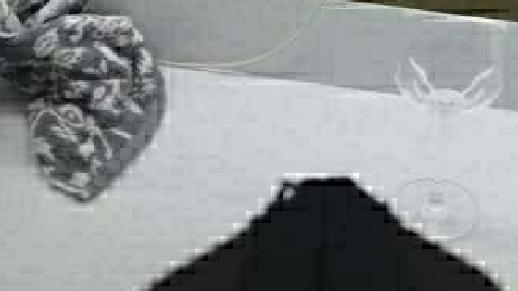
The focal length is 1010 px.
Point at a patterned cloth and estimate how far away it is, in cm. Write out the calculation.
Pixel: (85, 69)
Edges: (18, 87), (125, 17)
Span in pixels = √((125 − 18)² + (87 − 17)²) = 128 px
True span ≈ 10.7 cm
Depth = focal length × true span ÷ span in pixels = 1010 × 10.7 ÷ 128 = 84.4 cm
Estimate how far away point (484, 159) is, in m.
0.839
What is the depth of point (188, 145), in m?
0.835
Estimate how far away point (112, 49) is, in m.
0.832
